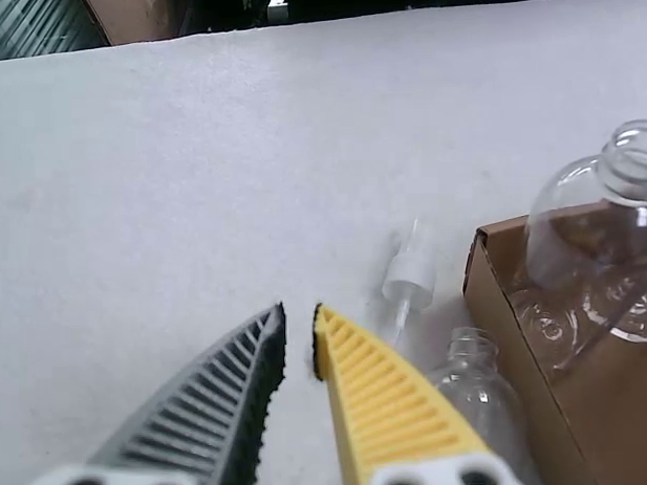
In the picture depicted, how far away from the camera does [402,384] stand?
10.2 centimetres

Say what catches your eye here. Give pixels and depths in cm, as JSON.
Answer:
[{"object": "box wall", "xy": [510, 328], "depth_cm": 17.9}]

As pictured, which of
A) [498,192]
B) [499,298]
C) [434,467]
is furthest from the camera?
[498,192]

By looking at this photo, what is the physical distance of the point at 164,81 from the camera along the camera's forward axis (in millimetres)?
376

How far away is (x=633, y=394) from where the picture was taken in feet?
0.614

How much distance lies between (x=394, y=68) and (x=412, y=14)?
0.073m

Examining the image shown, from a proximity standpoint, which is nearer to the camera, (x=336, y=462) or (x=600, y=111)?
(x=336, y=462)

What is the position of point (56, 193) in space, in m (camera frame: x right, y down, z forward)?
(-0.178, -0.033, 0.316)

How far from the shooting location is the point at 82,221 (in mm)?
296

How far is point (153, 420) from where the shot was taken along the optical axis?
0.088 m

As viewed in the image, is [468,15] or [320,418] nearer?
[320,418]

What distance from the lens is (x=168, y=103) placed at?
0.357 m

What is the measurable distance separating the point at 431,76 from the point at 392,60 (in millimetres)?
36

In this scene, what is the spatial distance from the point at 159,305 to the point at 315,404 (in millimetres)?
101

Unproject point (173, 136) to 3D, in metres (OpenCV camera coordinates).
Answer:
(-0.105, -0.074, 0.332)

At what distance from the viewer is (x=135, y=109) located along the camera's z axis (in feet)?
1.178

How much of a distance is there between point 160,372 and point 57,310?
7.9cm

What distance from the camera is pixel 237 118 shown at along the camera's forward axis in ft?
1.089
